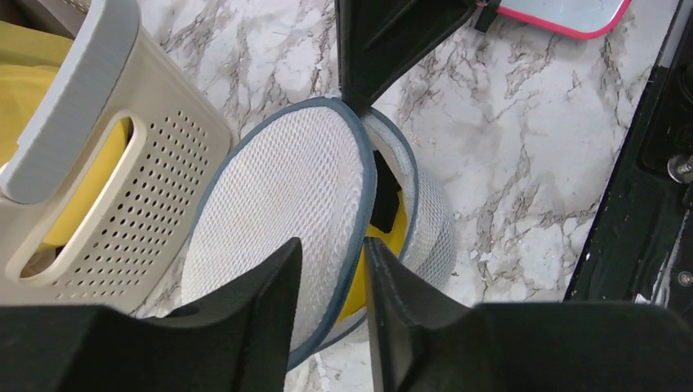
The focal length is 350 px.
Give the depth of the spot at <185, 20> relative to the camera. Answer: ~0.424 metres
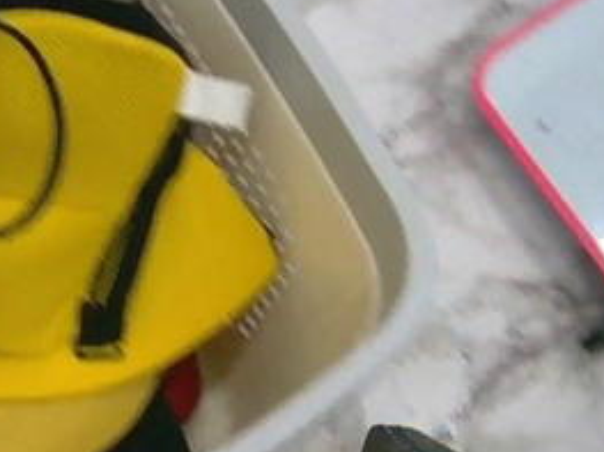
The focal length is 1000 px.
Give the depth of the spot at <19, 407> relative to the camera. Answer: ~0.350 metres
